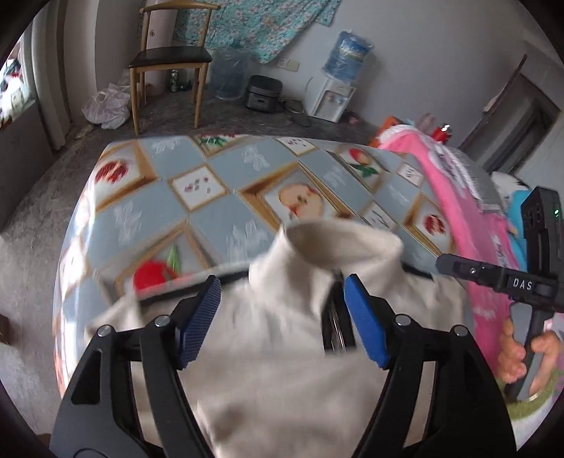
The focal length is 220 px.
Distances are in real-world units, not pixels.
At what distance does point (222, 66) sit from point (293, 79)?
1.916 ft

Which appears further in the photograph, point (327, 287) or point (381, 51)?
point (381, 51)

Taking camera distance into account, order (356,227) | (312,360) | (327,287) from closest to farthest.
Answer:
1. (312,360)
2. (327,287)
3. (356,227)

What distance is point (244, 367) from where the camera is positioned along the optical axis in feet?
0.53

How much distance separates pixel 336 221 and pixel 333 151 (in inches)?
8.75

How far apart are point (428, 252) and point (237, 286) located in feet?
1.10

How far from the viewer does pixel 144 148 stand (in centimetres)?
28.1

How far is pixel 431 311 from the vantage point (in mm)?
249

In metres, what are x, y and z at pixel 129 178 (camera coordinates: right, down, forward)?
(-0.217, -0.065, 0.244)

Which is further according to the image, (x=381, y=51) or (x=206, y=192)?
(x=381, y=51)

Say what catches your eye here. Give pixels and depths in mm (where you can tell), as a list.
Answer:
- water dispenser [335,84]
- cream jacket [282,335]: 195 mm
- stand-up collar [338,243]: 249 mm
- dark zip [335,317]: 219 mm
- wooden chair [169,60]: 669 mm

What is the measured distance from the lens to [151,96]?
1.12 m

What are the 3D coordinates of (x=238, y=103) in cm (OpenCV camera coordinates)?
(-31.4, -84.7, 132.8)

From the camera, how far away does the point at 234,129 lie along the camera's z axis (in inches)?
44.85

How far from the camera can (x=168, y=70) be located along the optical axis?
1070 millimetres

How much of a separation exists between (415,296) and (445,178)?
1.340 feet

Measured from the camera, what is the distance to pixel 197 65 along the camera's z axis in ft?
2.43

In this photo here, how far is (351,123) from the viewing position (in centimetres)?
171.4
